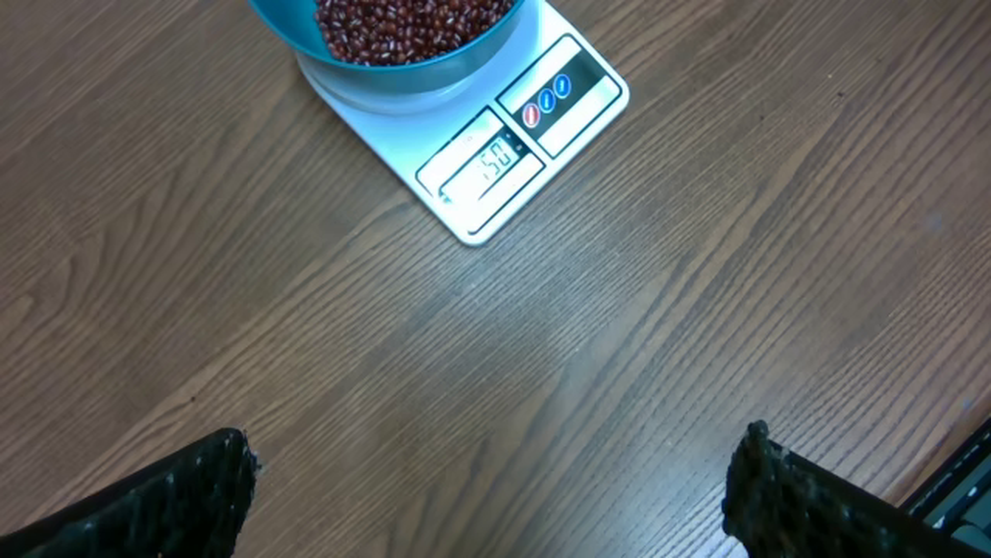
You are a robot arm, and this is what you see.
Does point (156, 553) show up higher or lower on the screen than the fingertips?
lower
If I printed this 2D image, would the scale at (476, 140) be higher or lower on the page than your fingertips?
higher
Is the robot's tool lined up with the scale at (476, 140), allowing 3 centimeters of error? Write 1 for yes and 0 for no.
1
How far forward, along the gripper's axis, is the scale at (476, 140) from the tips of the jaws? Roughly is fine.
26 centimeters
